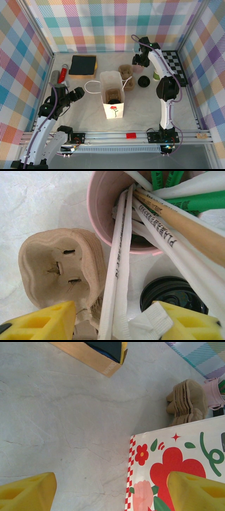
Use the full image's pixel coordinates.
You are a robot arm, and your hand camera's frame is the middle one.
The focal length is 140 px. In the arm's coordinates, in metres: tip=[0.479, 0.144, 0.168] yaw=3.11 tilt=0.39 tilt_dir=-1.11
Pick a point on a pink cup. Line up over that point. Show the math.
Pink cup: at (96, 213)
Where the gripper would land: (129, 266)
Gap right in the picture ≈ -0.025 m
Gap up in the picture ≈ 0.071 m
Picture right, in the arm's axes = (cos(yaw), sin(yaw)) = (cos(3.11), sin(3.11)) = (-1.000, 0.032)
Picture up, in the arm's axes = (-sin(yaw), cos(yaw)) = (-0.032, -1.000)
Move = gap right * picture right + gap up * picture up = -0.025 * (-1.000, 0.032) + 0.071 * (-0.032, -1.000) = (0.023, -0.072) m
Goal = tip + move = (0.479, 0.144) + (0.023, -0.072) = (0.502, 0.072) m
Distance to move = sqrt(0.023^2 + (-0.072)^2) = 0.076 m
Lined up before moving (within 0.02 m)? 0.076 >= 0.02, so no
